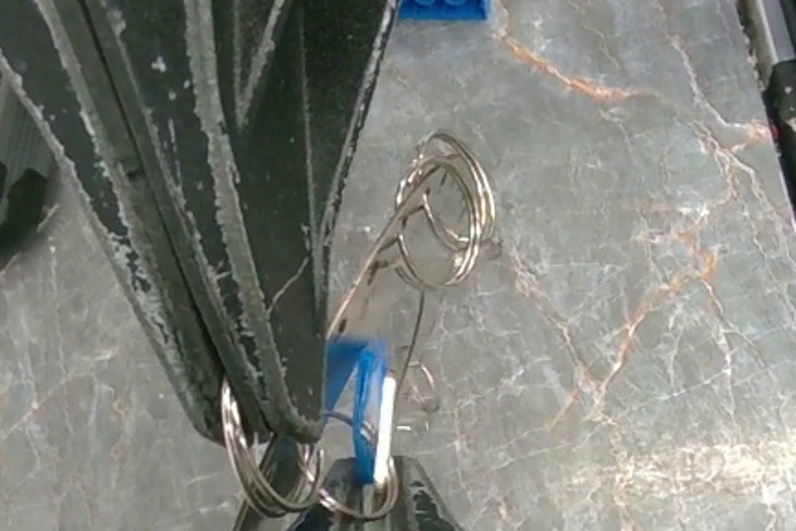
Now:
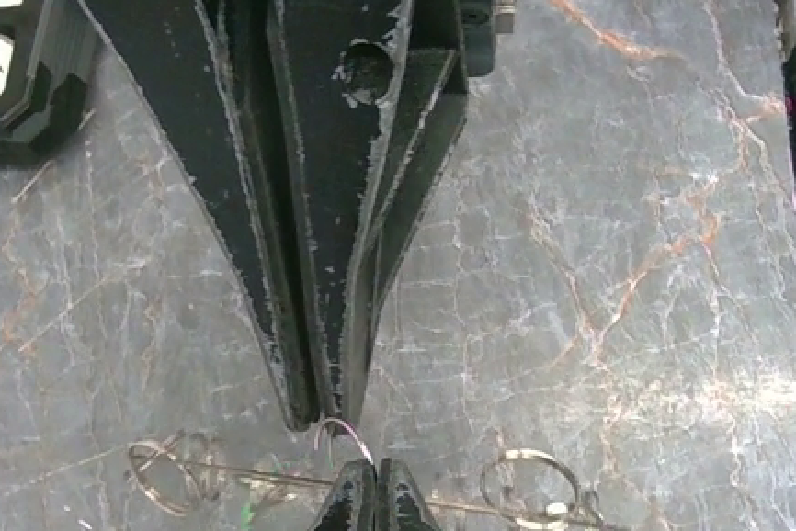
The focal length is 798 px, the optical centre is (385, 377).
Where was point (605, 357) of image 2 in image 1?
[610, 410]
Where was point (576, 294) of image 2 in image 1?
[571, 346]
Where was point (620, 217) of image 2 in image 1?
[610, 261]
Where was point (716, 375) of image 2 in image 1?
[734, 419]
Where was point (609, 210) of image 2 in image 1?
[597, 254]
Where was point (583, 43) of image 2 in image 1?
[552, 90]
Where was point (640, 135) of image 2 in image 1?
[621, 175]
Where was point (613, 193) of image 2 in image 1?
[599, 237]
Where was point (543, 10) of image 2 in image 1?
[507, 63]
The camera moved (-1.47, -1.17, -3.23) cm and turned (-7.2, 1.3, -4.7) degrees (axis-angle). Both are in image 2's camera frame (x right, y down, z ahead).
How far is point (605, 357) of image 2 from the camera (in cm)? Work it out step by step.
Match in image 1: (610, 410)
Lens distortion: small
Without the rotation = (610, 410) rotated by (7.2, -1.3, 4.7) degrees = (592, 327)
Parallax in y = 327 - 357 = -30 px
Pixels from centre = 327 - 377 = -50 px
Depth = (focal length * move down - pixels from centre * move ahead) / parallax = (798 * (-1.17) - (-50) * (-3.23)) / (-30) = (-933.66 - 161.5) / (-30) = -1095.16 / (-30) = 36.5 cm
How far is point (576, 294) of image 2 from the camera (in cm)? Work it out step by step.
Match in image 1: (571, 346)
Lens distortion: small
Without the rotation = (571, 346) rotated by (7.2, -1.3, 4.7) degrees = (560, 260)
Parallax in y = 260 - 294 = -34 px
Pixels from centre = 260 - 377 = -117 px
Depth = (focal length * move down - pixels from centre * move ahead) / parallax = (798 * (-1.17) - (-117) * (-3.23)) / (-34) = (-933.66 - 377.91) / (-34) = -1311.57 / (-34) = 38.6 cm
